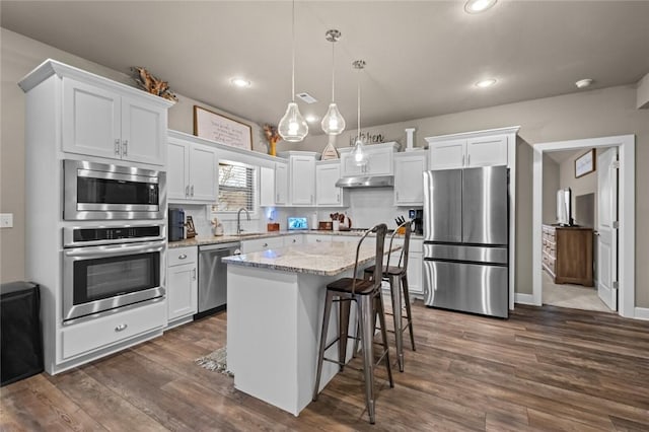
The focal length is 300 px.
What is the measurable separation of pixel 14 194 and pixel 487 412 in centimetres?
394

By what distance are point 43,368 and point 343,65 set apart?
3.71m

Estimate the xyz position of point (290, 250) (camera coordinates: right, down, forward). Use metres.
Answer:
(-0.28, 0.29, 2.52)

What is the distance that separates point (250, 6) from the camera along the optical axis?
7.38 ft

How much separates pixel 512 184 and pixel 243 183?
12.6 feet

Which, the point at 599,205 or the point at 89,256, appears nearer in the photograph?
the point at 89,256

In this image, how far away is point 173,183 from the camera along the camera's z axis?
3.52 meters

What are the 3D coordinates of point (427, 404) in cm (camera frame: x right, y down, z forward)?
(67, 123, 198)

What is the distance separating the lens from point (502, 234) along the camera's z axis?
357cm

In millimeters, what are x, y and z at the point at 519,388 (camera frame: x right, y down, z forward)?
(1386, 1228, 2154)

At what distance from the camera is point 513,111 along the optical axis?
423 cm

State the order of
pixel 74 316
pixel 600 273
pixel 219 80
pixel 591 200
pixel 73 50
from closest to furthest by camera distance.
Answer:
1. pixel 74 316
2. pixel 73 50
3. pixel 219 80
4. pixel 600 273
5. pixel 591 200

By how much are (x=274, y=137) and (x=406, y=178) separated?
2320 millimetres

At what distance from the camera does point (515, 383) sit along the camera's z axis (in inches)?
87.4

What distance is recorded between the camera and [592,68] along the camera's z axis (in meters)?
3.20

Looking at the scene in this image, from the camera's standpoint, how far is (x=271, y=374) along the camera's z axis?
6.42 feet

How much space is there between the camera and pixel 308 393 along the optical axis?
1971 millimetres

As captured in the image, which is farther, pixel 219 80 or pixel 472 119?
pixel 472 119

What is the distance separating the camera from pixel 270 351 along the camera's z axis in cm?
195

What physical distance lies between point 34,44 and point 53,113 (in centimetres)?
93

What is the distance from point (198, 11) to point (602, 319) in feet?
17.1

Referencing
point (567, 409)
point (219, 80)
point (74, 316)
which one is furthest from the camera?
point (219, 80)
